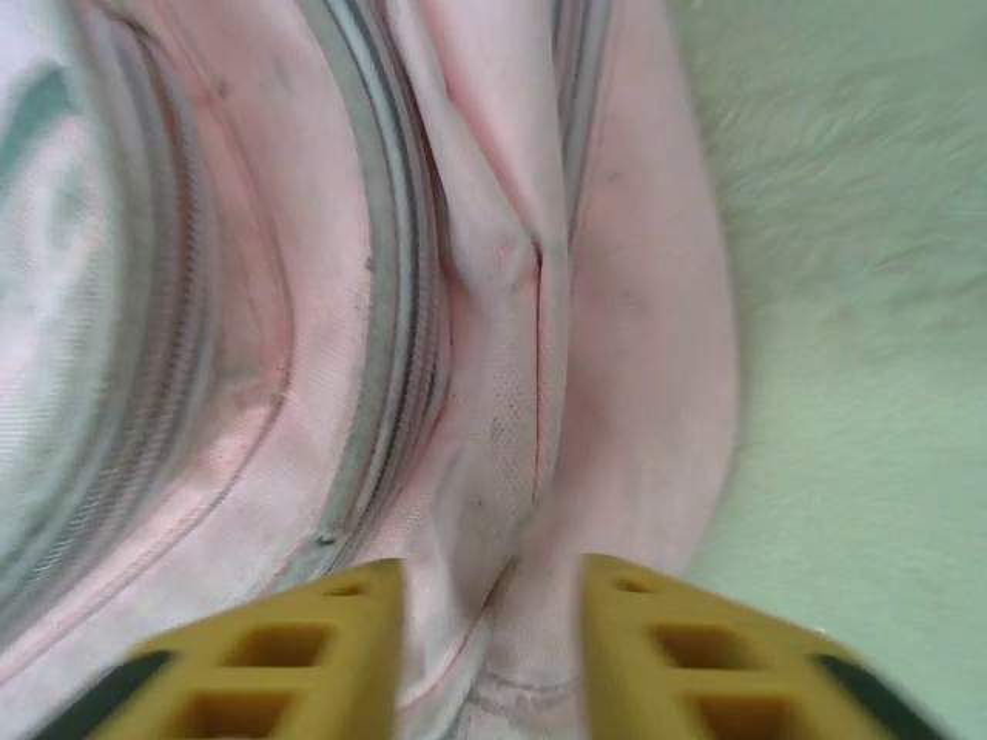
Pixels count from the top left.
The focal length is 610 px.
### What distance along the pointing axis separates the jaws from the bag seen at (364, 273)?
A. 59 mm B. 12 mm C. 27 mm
A.

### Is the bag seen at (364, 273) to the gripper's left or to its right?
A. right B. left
B.

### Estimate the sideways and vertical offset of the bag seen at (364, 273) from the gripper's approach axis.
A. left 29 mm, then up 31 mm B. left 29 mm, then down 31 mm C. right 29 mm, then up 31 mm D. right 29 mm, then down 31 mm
A.

